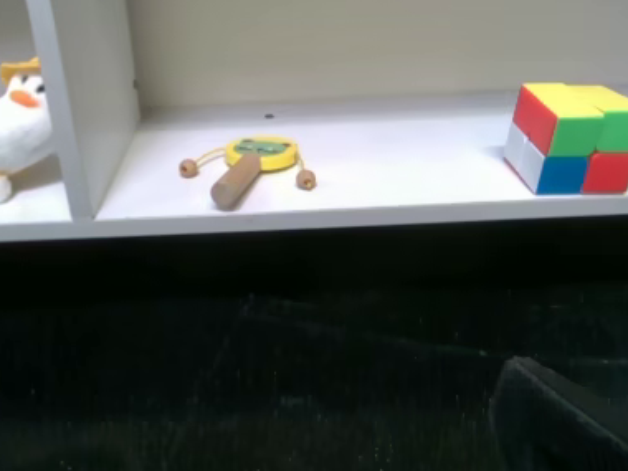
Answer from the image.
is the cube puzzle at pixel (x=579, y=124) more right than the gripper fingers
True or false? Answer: true
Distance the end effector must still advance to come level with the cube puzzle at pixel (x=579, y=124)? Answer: 7.9 in
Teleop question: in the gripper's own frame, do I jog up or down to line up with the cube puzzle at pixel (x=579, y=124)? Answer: down
